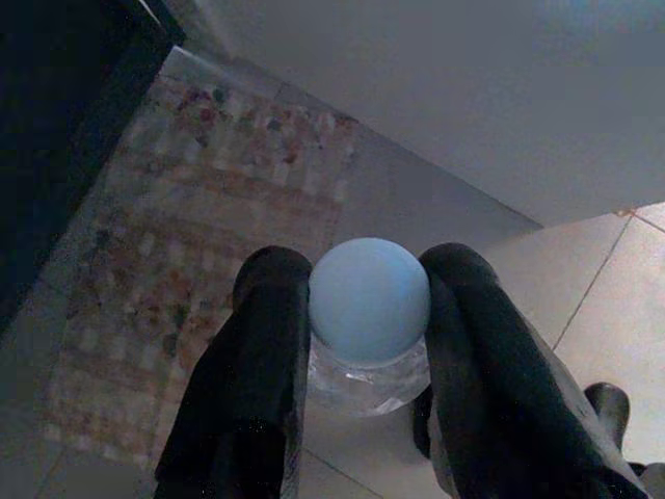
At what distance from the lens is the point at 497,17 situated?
0.289 m

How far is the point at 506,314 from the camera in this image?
7.0 centimetres

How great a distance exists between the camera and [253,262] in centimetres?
9.7

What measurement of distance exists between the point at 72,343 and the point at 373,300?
756 mm

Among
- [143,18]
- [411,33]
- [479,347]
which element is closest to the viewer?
[479,347]

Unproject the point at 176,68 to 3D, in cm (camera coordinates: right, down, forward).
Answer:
(-26.6, -30.1, 69.8)

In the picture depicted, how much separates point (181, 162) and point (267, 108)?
167mm

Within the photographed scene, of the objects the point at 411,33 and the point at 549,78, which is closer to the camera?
the point at 549,78

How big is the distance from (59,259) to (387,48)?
0.620 meters

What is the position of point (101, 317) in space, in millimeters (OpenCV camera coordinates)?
(-382, 113, 682)

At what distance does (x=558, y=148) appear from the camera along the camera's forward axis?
406mm

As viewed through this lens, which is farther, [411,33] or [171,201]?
[171,201]

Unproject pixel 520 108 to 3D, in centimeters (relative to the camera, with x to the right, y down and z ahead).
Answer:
(16.8, -12.7, 37.9)

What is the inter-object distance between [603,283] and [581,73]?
1.473 ft

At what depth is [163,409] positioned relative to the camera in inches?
26.27

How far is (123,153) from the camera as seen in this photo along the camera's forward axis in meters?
0.697

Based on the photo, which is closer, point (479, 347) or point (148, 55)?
point (479, 347)

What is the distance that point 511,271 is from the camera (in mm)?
642

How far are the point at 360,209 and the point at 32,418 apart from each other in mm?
631

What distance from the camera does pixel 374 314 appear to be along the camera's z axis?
0.084 m

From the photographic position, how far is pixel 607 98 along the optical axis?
0.998ft

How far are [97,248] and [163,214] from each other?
0.412ft

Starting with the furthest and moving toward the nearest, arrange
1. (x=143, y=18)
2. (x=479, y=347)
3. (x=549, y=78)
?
(x=143, y=18) → (x=549, y=78) → (x=479, y=347)
